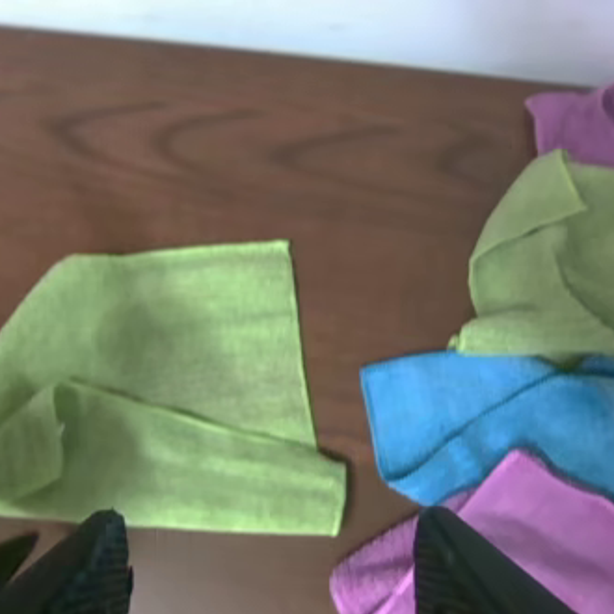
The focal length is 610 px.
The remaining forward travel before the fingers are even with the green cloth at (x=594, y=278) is 31.8cm.
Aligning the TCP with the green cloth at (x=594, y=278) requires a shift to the right.
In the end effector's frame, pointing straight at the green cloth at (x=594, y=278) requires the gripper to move down.
